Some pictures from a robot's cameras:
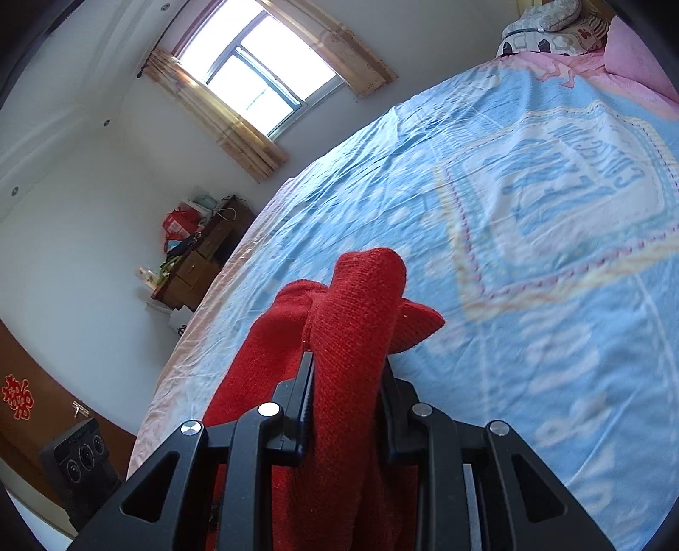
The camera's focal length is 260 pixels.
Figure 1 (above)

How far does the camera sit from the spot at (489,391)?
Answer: The spot at (489,391) sits about 0.4 feet away.
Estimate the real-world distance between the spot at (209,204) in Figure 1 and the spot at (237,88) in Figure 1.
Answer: Approximately 4.0 feet.
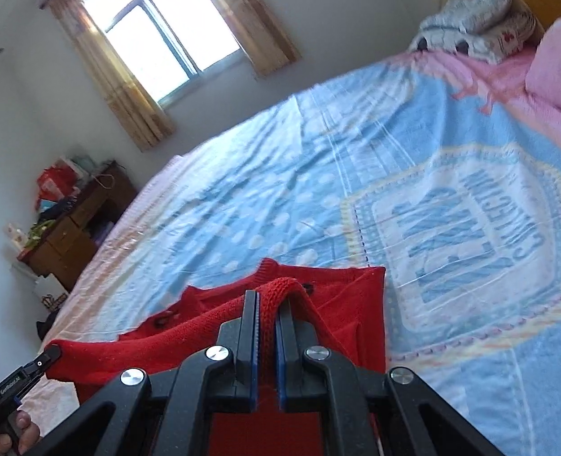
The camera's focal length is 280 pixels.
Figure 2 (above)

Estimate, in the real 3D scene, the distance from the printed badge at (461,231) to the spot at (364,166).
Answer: That's roughly 0.7 feet.
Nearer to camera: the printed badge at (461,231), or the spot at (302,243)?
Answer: Looks like the printed badge at (461,231).
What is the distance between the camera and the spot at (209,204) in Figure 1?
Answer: 7.7 feet, roughly.
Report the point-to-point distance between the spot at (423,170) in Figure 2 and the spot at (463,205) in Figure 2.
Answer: Approximately 0.3 feet.
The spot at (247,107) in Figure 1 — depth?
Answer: Depth: 5.7 feet.
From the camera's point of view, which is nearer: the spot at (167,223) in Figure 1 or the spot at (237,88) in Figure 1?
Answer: The spot at (237,88) in Figure 1 is in front.
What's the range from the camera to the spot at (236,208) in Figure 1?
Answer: 7.4 feet.
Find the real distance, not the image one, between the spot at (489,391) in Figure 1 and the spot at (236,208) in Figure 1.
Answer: About 8.4 feet, straight-line.
